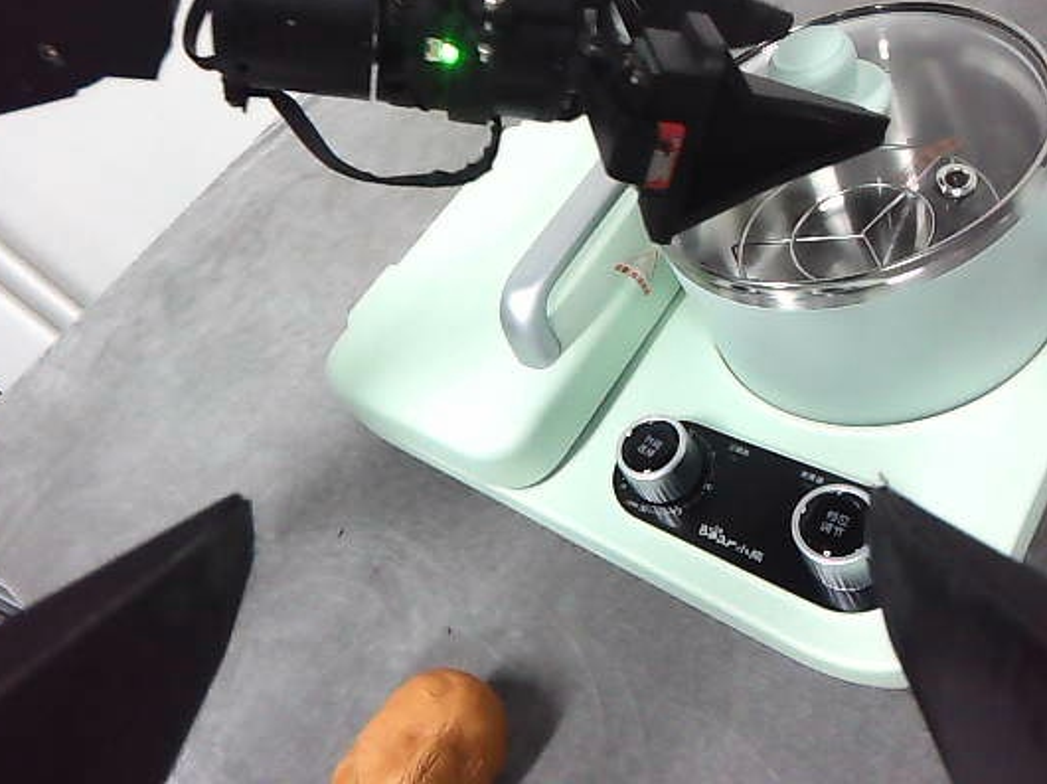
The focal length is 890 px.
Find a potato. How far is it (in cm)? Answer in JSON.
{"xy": [439, 729], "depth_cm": 36.9}
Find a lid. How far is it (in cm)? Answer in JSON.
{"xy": [966, 87], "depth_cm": 34.9}
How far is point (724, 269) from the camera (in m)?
0.376
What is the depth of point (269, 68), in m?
0.273
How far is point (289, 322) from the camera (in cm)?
70.3
